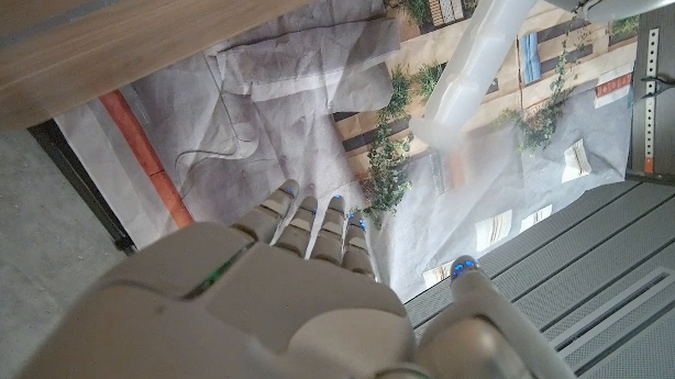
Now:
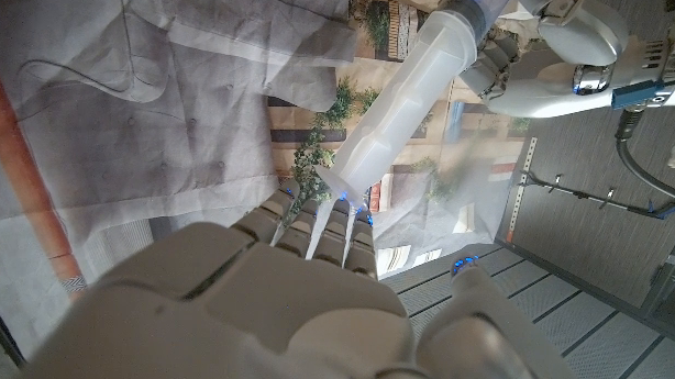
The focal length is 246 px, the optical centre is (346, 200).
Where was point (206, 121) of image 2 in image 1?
[292, 154]
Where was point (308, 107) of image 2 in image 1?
[369, 108]
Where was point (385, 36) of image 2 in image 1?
[426, 8]
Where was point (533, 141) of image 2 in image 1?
[653, 34]
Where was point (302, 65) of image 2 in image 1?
[355, 73]
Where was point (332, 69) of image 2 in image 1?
[382, 64]
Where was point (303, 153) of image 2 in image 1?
[376, 151]
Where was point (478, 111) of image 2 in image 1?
[559, 33]
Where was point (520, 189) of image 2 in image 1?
[649, 102]
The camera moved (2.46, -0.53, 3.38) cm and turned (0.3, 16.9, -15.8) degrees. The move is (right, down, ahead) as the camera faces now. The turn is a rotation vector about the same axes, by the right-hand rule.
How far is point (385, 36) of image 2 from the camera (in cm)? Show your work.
In image 1: (426, 8)
Lens distortion: small, but non-square pixels can throw off triangulation
Depth ≈ 61.4 cm
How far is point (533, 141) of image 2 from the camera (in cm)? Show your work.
In image 1: (653, 34)
Lens distortion: small, but non-square pixels can throw off triangulation
Depth ≈ 202.7 cm
